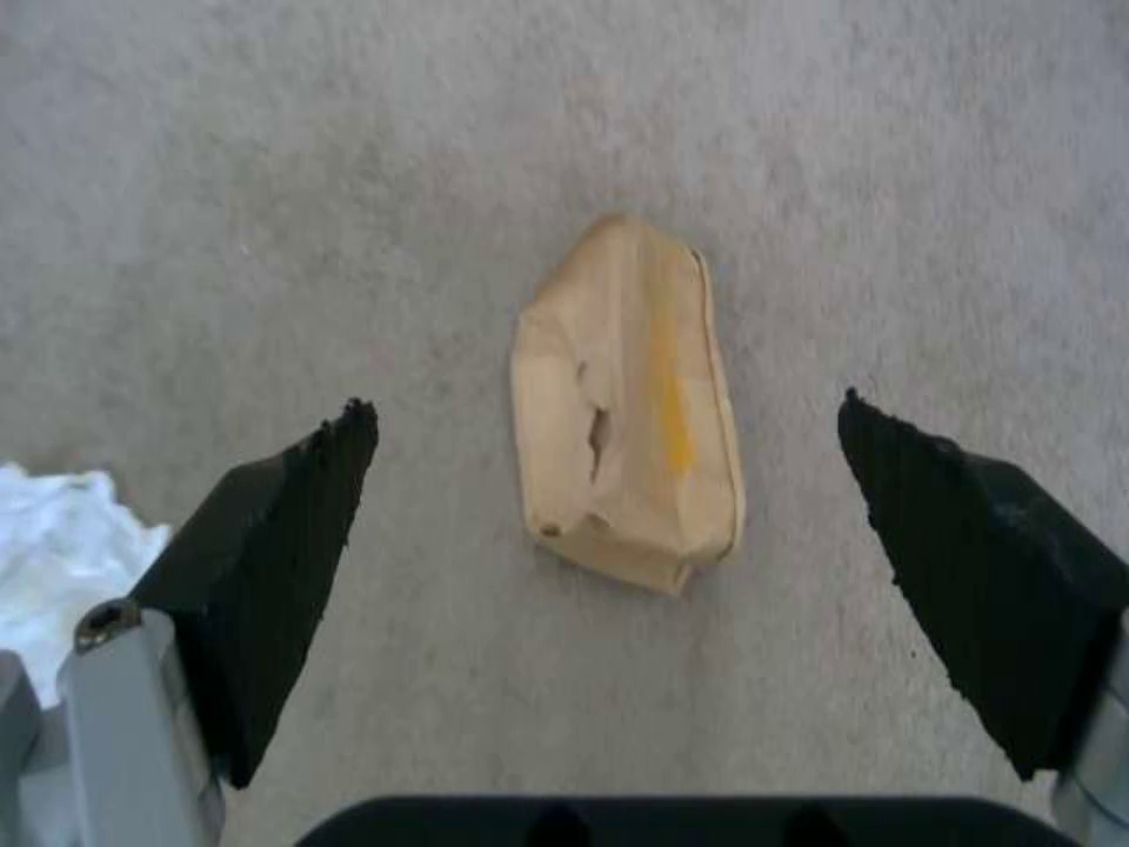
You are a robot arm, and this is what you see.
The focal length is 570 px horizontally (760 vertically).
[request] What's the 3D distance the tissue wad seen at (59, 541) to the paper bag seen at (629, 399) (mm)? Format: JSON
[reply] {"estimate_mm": 303}
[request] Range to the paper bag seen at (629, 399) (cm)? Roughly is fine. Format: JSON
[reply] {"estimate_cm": 31}
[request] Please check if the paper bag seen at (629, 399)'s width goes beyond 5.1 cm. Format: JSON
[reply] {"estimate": true}
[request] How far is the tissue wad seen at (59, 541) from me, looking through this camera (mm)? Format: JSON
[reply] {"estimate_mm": 295}
